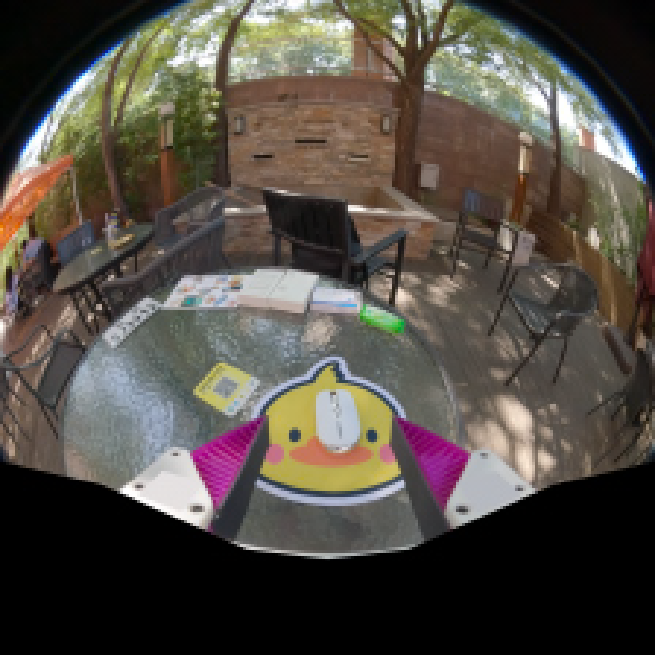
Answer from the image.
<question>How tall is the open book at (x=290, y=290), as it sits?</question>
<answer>Around 2.9 cm.</answer>
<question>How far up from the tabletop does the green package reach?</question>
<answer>Around 2.1 cm.</answer>
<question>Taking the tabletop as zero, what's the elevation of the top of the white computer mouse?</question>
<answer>Around 3.0 cm.</answer>
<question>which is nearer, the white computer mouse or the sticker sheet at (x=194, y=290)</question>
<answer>The white computer mouse.</answer>
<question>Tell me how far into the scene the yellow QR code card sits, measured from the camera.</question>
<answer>Around 38.1 cm.</answer>
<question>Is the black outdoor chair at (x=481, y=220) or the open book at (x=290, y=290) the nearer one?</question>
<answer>The open book.</answer>
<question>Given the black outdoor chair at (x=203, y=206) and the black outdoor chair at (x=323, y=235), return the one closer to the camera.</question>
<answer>The black outdoor chair at (x=323, y=235).</answer>
